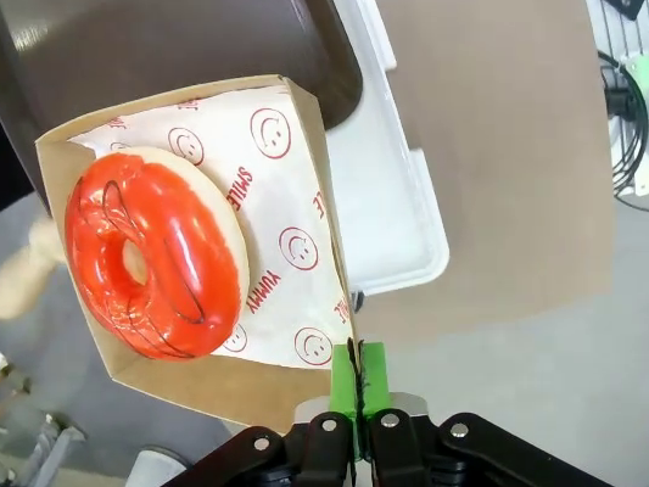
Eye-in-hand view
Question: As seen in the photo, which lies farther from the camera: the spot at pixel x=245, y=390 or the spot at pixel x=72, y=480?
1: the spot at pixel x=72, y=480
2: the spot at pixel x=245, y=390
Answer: 1: the spot at pixel x=72, y=480

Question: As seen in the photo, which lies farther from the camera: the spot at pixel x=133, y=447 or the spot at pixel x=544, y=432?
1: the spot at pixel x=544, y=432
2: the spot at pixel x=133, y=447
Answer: 2: the spot at pixel x=133, y=447

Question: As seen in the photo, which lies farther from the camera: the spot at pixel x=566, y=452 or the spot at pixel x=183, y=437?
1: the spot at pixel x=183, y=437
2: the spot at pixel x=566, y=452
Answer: 1: the spot at pixel x=183, y=437

